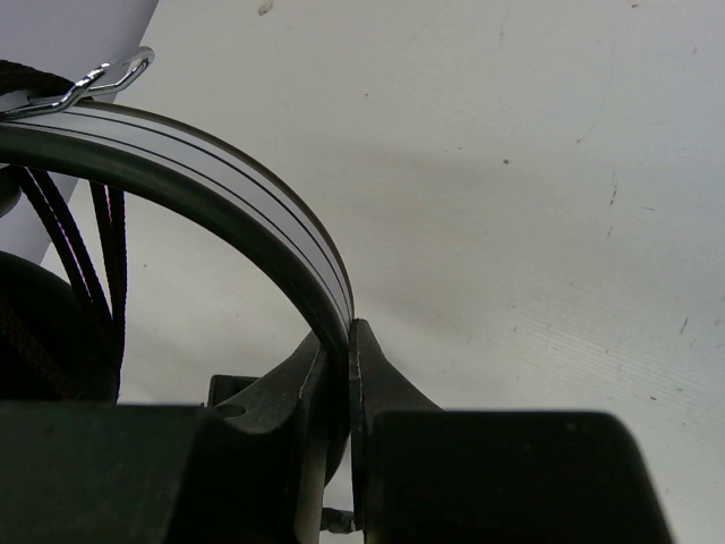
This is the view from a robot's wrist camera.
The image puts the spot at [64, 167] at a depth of 8.8 cm.
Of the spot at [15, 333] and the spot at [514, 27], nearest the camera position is the spot at [15, 333].
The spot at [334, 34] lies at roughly 61.8 cm from the camera.
